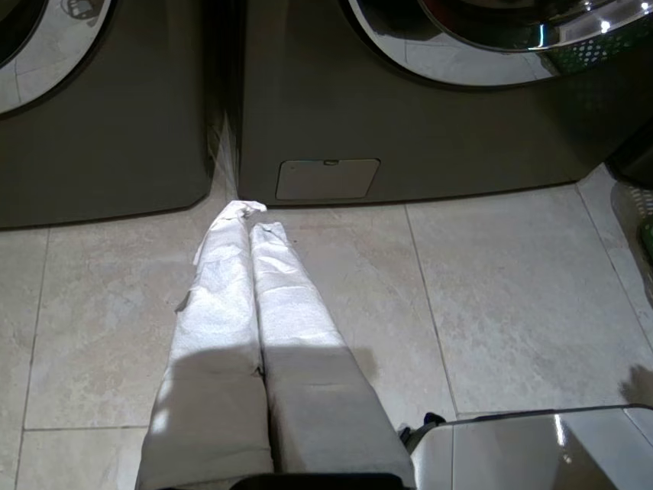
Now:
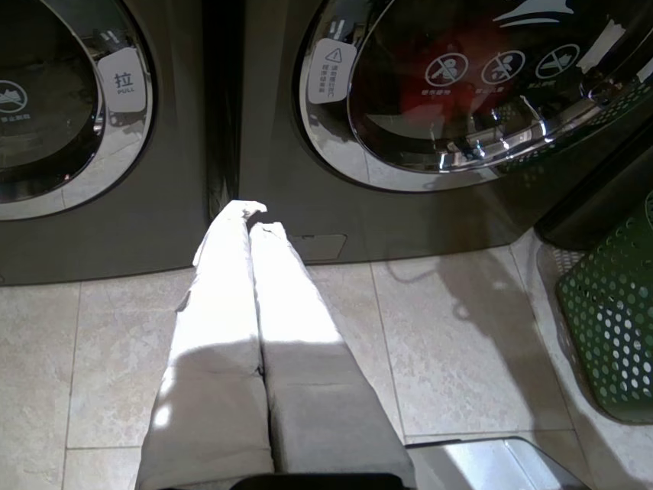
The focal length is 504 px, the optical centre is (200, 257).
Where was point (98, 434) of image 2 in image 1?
[65, 412]
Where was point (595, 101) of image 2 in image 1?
out of view
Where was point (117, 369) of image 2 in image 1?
[90, 332]
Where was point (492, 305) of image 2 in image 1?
[559, 254]
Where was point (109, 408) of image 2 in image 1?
[79, 380]
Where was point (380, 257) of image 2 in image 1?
[417, 196]
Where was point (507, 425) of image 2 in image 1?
[589, 400]
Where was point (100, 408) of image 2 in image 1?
[68, 380]
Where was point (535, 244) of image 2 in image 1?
[608, 182]
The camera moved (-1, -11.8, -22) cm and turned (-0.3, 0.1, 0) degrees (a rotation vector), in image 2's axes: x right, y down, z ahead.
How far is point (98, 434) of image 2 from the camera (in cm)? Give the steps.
Match in image 1: (65, 412)
Lens distortion: small
Corrected for the turn = (65, 412) rotated by (0.3, -0.1, 0) degrees = (64, 409)
Disparity in x = 64 - 98 = -34 px
Pixels from centre = 64 - 200 = -136 px
Depth = (focal length * move right - pixels from centre * move ahead) / disparity = (504 * (-1) - (-136) * (-22)) / (-34) = (-504 - 2992) / (-34) = -3496 / (-34) = 102.8 cm
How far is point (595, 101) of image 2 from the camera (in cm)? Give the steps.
Match in image 1: out of view, so can't triangulate
Depth ≈ 74.4 cm
